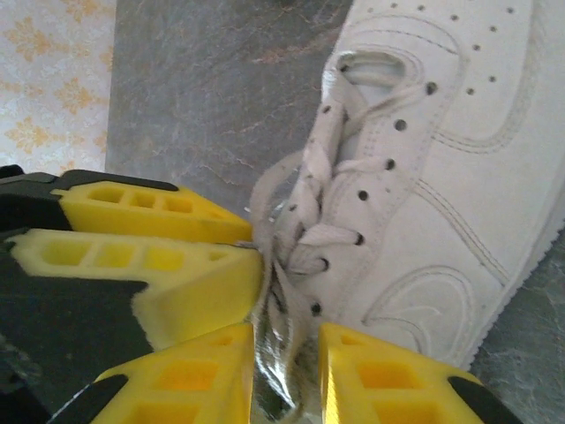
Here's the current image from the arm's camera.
right of the claw: the shoe at <422, 211>? yes
how far till the fingertips are even with the shoe at <422, 211>
Measure in cm. Roughly is fine. 3
camera image wise should i go up or down to be aiming at the shoe at <422, 211> up
